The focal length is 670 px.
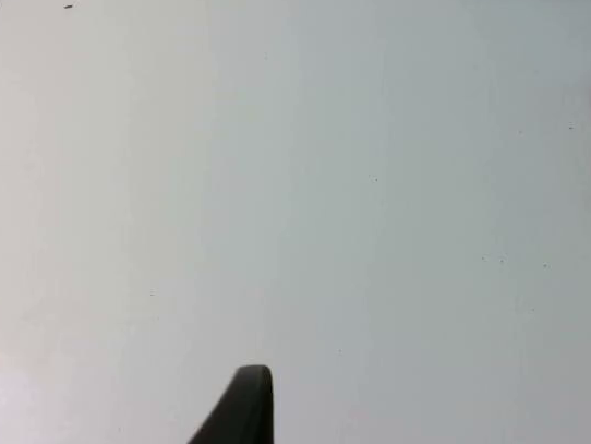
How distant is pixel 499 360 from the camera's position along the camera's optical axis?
1.471 ft

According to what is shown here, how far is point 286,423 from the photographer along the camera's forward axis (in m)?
0.420

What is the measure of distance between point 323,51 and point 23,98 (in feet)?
0.945

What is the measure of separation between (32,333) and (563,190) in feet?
1.377

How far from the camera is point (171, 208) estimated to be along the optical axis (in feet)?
1.754

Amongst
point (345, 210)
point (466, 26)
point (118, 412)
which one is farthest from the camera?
point (466, 26)

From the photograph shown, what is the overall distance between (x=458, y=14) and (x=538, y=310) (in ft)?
1.221

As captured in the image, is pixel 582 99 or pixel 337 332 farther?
pixel 582 99

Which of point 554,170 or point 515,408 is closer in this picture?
point 515,408

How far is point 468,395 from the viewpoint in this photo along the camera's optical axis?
43.2 cm

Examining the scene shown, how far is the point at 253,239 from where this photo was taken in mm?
515

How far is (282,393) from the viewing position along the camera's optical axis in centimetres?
43.3

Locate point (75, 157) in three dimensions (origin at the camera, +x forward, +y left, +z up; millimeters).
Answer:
(572, 186, 55)

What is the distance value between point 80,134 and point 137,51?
12.7 cm

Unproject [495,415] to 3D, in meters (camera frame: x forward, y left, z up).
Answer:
(0.423, -0.126, -0.122)

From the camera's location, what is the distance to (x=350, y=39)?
687 mm

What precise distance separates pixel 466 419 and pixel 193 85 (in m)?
0.390

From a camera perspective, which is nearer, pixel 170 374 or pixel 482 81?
pixel 170 374

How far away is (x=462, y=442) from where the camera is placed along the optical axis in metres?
0.412

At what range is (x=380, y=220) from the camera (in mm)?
528

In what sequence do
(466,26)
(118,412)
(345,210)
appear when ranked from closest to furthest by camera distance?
(118,412) < (345,210) < (466,26)

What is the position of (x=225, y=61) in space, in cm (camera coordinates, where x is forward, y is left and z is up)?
(66.2, 6.9, 15.8)

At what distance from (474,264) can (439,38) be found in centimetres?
28.9
